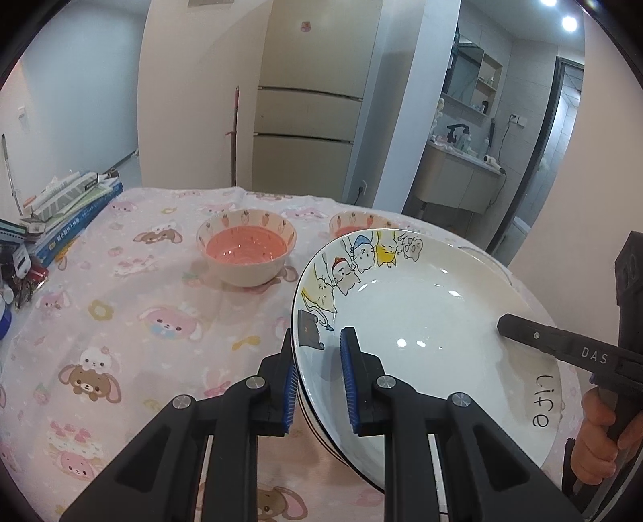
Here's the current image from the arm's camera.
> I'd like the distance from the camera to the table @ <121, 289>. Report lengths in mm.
245 mm, roughly.
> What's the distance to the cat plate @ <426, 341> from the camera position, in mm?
The depth is 158 mm.
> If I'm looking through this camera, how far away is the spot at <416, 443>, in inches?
1.9 in from the camera.
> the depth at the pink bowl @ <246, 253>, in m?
About 0.330 m from the camera.
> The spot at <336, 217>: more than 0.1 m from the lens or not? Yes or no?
yes
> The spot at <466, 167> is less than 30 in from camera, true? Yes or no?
no
